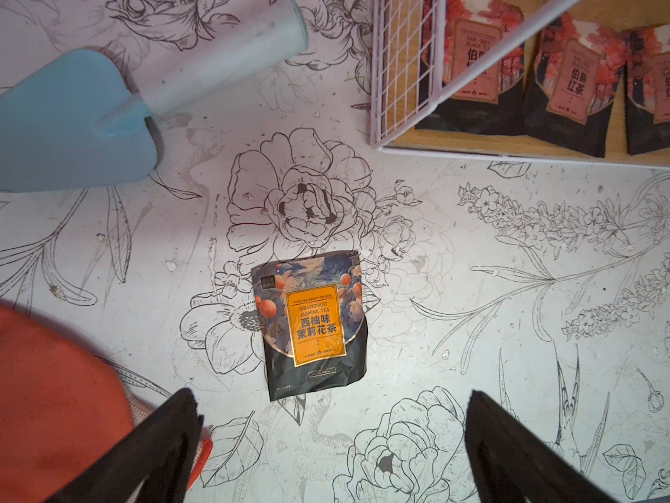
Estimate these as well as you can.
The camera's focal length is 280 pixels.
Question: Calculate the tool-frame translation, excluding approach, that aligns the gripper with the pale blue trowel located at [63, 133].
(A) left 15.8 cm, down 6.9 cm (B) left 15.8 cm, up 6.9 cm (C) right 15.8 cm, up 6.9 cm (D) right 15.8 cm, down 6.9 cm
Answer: B

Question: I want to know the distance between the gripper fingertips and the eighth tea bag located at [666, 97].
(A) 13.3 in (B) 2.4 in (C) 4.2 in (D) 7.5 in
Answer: A

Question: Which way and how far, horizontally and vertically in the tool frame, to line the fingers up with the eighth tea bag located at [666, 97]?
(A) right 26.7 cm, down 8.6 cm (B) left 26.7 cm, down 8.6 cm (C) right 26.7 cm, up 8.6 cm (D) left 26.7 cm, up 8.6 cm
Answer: C

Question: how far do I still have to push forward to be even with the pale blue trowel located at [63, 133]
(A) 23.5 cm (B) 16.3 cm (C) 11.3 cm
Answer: C

